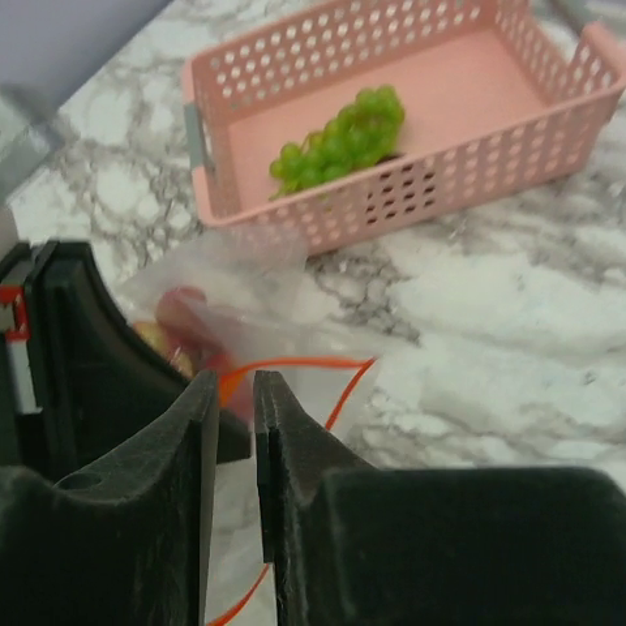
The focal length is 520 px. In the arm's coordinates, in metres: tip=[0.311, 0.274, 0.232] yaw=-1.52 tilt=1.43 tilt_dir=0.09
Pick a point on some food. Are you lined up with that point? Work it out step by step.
Food: pixel (360, 136)
Where the gripper would land if lowered vertically: (352, 511)
Gap right in the picture ≈ 0.046 m
Gap up in the picture ≈ 0.277 m
Picture right, in the arm's axes = (cos(yaw), sin(yaw)) = (cos(-1.52), sin(-1.52)) = (0.051, -0.999)
Picture up, in the arm's axes = (-sin(yaw), cos(yaw)) = (0.999, 0.051)
Move = gap right * picture right + gap up * picture up = 0.046 * (0.051, -0.999) + 0.277 * (0.999, 0.051) = (0.279, -0.032) m
Goal = tip + move = (0.311, 0.274) + (0.279, -0.032) = (0.590, 0.242) m
Length of the move = sqrt(0.279^2 + (-0.032)^2) = 0.281 m
Lined up (within 0.02 m)? 0.281 >= 0.02, so no
